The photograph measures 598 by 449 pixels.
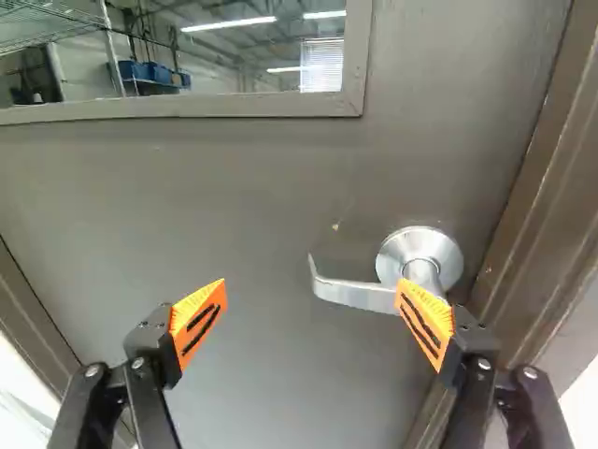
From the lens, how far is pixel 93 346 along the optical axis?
578 millimetres

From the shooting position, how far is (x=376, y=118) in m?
0.20

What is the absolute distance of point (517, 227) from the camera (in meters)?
0.19

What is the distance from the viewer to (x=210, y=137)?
0.26 m

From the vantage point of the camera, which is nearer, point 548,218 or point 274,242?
point 548,218

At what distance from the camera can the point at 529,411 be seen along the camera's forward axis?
8.5cm

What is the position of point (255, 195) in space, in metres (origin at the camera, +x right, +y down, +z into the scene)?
(-0.062, -0.047, 0.272)

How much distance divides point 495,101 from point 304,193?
183 millimetres

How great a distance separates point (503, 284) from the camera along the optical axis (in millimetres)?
200

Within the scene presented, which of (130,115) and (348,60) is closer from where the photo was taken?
(348,60)

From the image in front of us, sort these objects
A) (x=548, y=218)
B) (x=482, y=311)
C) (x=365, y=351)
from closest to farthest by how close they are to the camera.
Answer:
(x=548, y=218) → (x=482, y=311) → (x=365, y=351)

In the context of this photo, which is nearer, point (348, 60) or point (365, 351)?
point (348, 60)

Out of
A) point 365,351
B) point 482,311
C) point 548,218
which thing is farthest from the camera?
point 365,351

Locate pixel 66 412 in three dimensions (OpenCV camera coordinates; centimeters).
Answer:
(-9.4, 7.0, 8.4)

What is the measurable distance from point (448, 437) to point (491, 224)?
0.20 metres

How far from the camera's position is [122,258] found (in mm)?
394

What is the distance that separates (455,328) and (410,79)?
0.627 ft

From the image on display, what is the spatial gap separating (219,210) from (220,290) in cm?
14.7

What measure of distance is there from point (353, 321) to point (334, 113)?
0.26 meters

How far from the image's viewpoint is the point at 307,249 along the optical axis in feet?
0.93

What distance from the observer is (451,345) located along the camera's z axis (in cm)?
11.2

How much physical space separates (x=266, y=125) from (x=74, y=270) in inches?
20.66

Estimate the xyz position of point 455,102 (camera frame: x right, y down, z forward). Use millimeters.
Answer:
(123, -109, 182)
